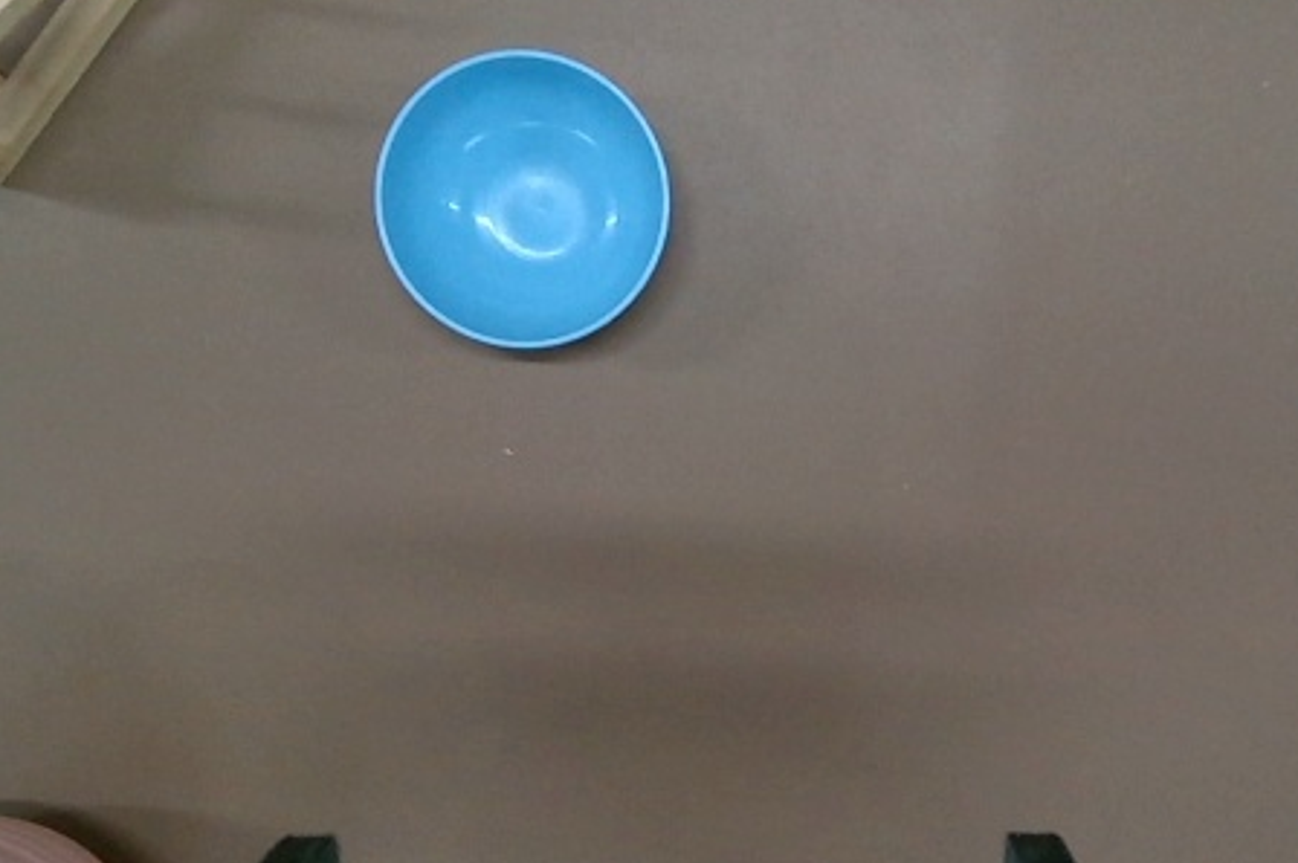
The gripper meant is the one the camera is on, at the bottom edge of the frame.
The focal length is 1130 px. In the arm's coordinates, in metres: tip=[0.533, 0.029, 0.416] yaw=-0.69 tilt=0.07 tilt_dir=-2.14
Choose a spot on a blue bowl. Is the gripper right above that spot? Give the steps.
Blue bowl: at (522, 175)
Spot straight below the gripper: (721, 425)
Offset right in the image ≈ -0.094 m
Offset up in the image ≈ 0.128 m
Image right, in the arm's axes = (cos(yaw), sin(yaw)) = (cos(-0.69), sin(-0.69)) = (0.771, -0.637)
Image up, in the arm's axes = (-sin(yaw), cos(yaw)) = (0.637, 0.771)
Move = offset right × image right + offset up × image up = -0.094 × (0.771, -0.637) + 0.128 × (0.637, 0.771) = (0.009, 0.159) m
Target = tip + move = (0.533, 0.029) + (0.009, 0.159) = (0.542, 0.188) m
Distance to move = √(0.009² + 0.159²) = 0.159 m
Lined up (within 0.02 m)? 0.159 ≥ 0.02, so no
